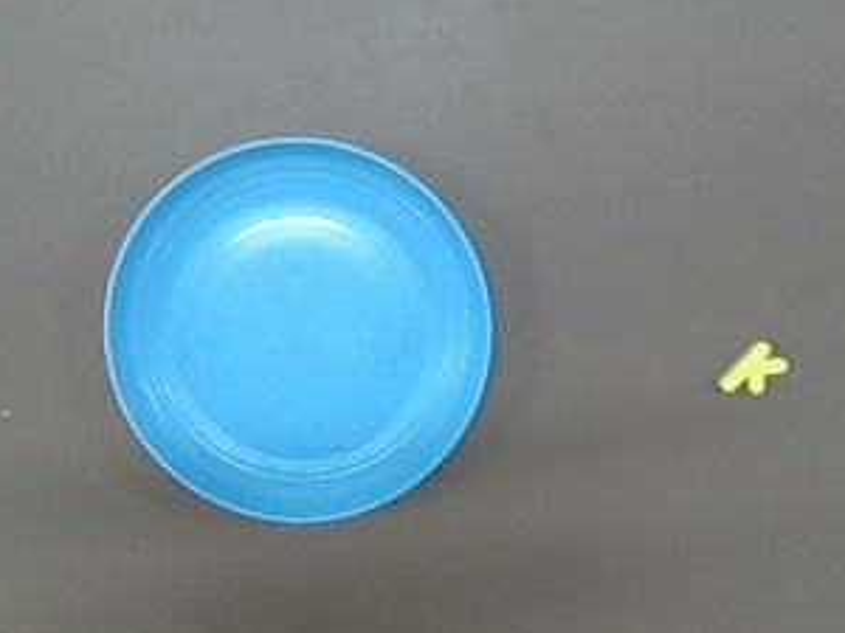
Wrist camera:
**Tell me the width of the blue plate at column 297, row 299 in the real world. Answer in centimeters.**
Close to 19.9 cm.

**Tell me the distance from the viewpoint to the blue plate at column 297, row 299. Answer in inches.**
Approximately 22.5 in.

